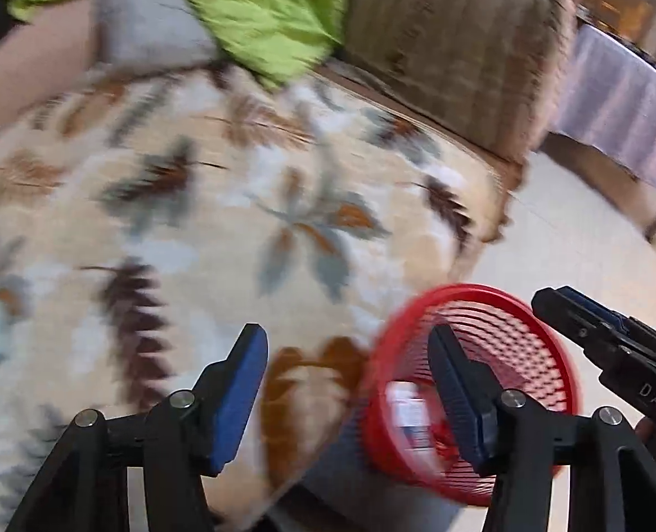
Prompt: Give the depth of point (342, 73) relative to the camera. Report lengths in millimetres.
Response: 611 mm, roughly.

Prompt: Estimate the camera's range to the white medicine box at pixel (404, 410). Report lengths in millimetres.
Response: 335 mm, roughly.

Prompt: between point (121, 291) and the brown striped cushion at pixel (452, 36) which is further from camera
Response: It would be the brown striped cushion at pixel (452, 36).

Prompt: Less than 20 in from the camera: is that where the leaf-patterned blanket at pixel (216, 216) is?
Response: Yes

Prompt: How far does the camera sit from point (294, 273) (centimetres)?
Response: It's about 30.1 cm away.

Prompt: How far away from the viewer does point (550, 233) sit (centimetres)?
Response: Roughly 110.8 cm.

